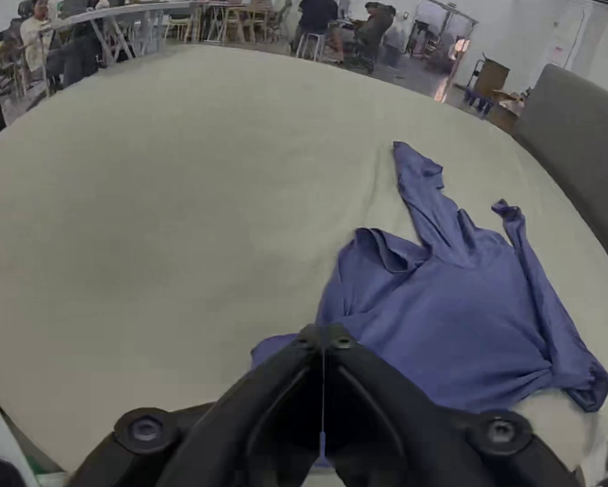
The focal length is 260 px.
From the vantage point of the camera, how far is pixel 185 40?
10.645ft

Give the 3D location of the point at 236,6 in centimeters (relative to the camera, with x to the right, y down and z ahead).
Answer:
(-125.4, -394.8, 299.2)

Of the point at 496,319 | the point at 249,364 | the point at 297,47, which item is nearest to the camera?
the point at 249,364

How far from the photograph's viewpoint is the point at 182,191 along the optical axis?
33.4 centimetres

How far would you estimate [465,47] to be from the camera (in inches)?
176.96

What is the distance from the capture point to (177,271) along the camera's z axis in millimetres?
259

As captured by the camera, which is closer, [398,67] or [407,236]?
[407,236]

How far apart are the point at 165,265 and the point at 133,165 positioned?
0.718 feet

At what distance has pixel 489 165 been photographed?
61.7cm

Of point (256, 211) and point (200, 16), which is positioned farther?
point (200, 16)

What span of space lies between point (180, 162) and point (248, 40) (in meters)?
5.064

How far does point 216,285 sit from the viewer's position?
258 mm

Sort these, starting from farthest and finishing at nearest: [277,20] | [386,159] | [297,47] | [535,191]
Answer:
[277,20] > [297,47] > [535,191] > [386,159]

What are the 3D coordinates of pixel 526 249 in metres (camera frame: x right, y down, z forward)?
(0.414, 0.025, 0.360)

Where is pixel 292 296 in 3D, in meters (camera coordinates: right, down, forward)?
(-0.012, 0.055, 0.265)

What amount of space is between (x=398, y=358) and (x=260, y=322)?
14.1cm

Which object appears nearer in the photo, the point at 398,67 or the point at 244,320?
the point at 244,320

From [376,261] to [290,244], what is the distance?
0.107 meters

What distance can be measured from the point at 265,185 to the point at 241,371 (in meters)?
0.257

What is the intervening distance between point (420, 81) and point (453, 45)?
226.0cm

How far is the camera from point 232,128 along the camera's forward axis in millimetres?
465

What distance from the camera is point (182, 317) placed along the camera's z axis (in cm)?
22.8

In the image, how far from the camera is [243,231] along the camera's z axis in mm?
309
